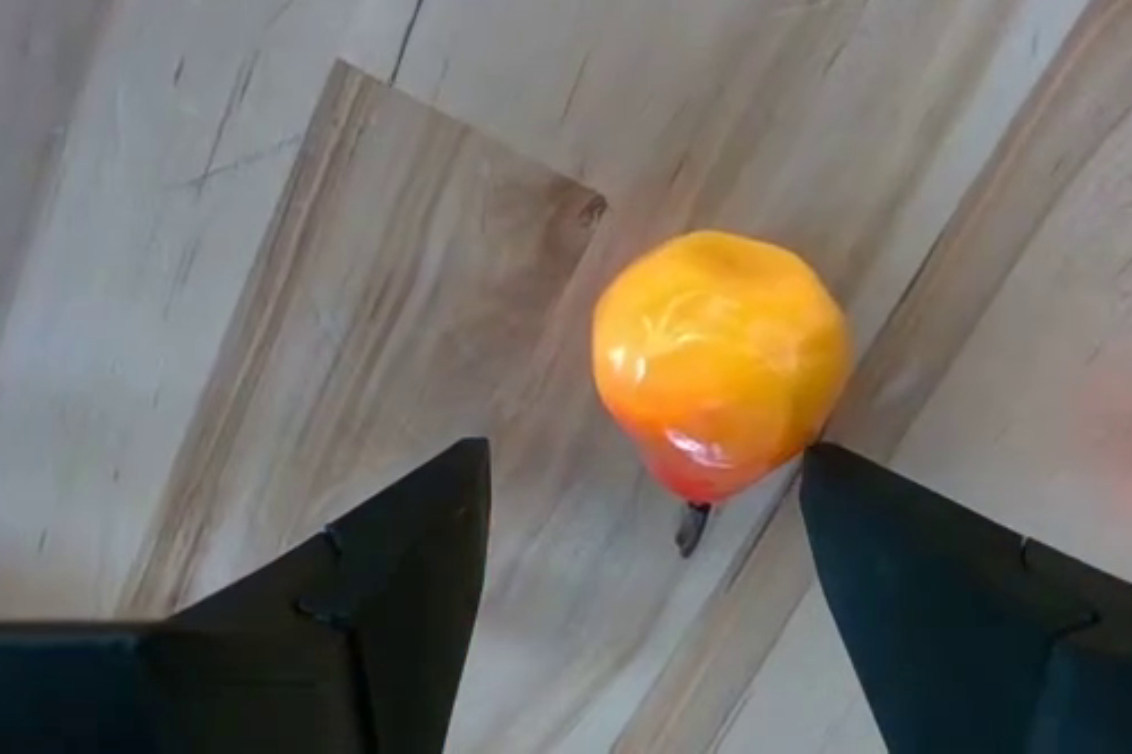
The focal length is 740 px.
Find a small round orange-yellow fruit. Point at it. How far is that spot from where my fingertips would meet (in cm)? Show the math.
Where the fingertips would meet: pixel (640, 482), depth ≈ 11.0 cm
Small round orange-yellow fruit: pixel (721, 333), depth ≈ 8.5 cm
Ahead = object depth - fingertip depth = 8.5 - 11.0 = -2.5 cm
Right of the fingertips ≈ 0.7 cm
Down from the fingertips ≈ -2.1 cm
Total distance = √(ahead² + right² + down²) = √((-2.5)² + 0.7² + (-2.1)²) = 3.3 cm
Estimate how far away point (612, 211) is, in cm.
9.9
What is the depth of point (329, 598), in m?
0.060
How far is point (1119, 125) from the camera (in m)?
0.095
